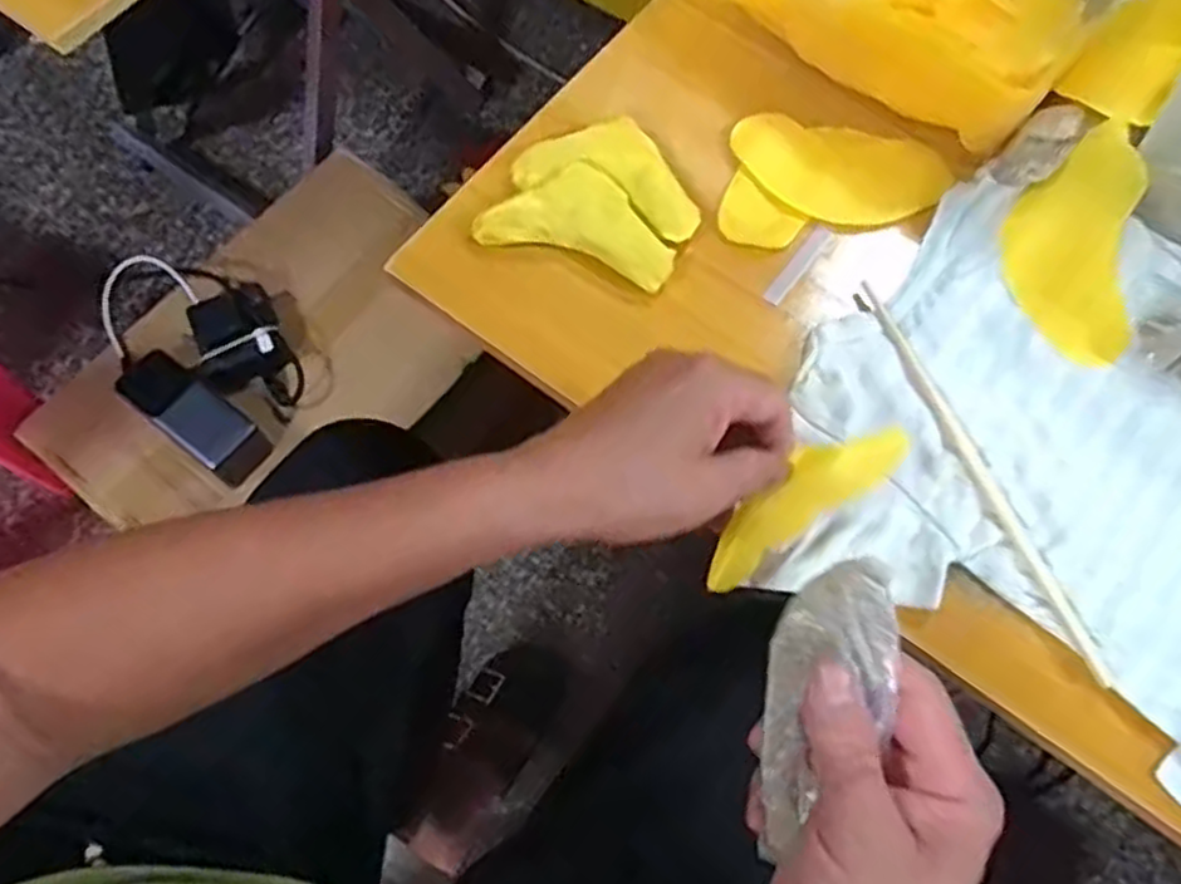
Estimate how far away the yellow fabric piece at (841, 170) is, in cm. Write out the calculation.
Edges: (730, 138), (954, 181)
True size ≈ 12.9 cm
Apparent size = sqrt((954 - 730)^2 + (181 - 138)^2) = 228 px
Focal length ≈ 860 px
Depth = focal length * true size / apparent size = 860 * 12.9 / 228 = 48.7 cm
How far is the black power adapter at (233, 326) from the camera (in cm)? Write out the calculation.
Edges: (226, 288), (265, 381)
True size ≈ 9.4 cm
Apparent size = sqrt((265 - 226)^2 + (381 - 288)^2) = 101 px
Depth = focal length * true size / apparent size = 860 * 9.4 / 101 = 80.0 cm
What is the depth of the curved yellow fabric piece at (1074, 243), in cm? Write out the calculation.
Edges: (1107, 120), (1083, 365)
True size ≈ 13.3 cm
Apparent size = sqrt((1107 - 1083)^2 + (365 - 120)^2) = 246 px
Depth = focal length * true size / apparent size = 860 * 13.3 / 246 = 46.5 cm
